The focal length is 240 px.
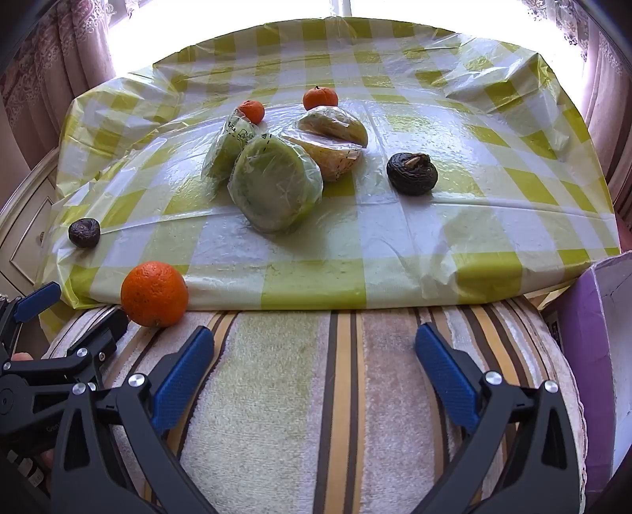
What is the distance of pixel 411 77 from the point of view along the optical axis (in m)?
0.37

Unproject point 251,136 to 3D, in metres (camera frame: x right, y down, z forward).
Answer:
(-0.051, -0.101, 0.176)

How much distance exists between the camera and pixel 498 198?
162mm

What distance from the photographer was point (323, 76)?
40.2 cm

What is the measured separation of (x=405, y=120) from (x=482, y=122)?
0.15 m

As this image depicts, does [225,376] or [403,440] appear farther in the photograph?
[225,376]

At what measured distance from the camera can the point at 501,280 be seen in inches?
4.91

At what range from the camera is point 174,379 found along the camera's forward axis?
0.07m

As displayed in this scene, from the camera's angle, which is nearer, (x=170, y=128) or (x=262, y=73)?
(x=170, y=128)

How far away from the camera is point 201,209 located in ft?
0.61

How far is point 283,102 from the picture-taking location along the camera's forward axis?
332 millimetres

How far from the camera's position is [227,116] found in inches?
12.95

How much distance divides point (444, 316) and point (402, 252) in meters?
0.05

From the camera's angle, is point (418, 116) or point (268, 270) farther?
point (418, 116)

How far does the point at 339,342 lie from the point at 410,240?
0.258ft

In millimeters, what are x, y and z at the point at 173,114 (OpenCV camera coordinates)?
(-318, -328, 406)

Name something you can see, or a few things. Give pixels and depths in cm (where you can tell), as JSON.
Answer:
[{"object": "purple box", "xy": [593, 356]}, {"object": "striped towel", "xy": [284, 395], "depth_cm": 8.5}]
